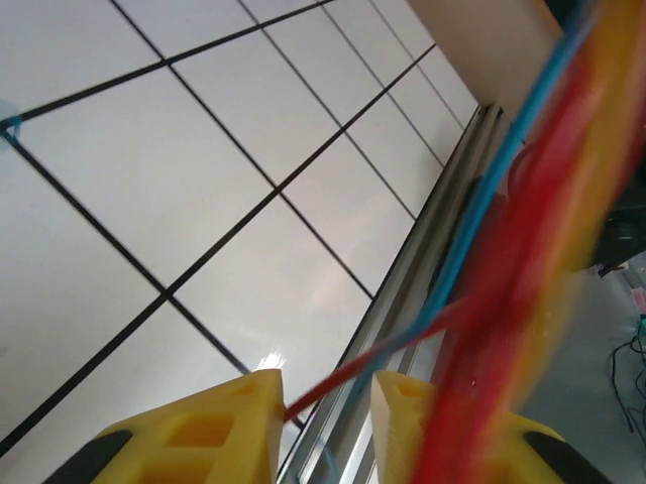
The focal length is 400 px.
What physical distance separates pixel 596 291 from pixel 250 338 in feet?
1.864

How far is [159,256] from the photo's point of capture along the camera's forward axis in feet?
0.633

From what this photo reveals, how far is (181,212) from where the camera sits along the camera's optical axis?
0.208 m

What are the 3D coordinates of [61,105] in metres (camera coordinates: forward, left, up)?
(0.188, 0.124, 0.066)

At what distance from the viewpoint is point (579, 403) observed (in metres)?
0.420

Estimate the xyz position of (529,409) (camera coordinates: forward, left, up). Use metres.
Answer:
(0.360, -0.190, -0.151)

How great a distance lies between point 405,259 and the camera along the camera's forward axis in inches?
12.23

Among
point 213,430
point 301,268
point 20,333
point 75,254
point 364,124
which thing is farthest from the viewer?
point 364,124

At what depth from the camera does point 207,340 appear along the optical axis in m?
0.193

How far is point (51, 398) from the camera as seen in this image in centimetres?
14.8

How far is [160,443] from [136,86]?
0.687 feet

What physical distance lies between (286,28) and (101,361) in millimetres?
281

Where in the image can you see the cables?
(525, 251)

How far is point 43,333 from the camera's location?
0.153 m

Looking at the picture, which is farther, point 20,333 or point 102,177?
point 102,177

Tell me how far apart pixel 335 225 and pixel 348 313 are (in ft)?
0.202

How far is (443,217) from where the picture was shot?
368 mm

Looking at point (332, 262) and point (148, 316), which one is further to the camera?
point (332, 262)
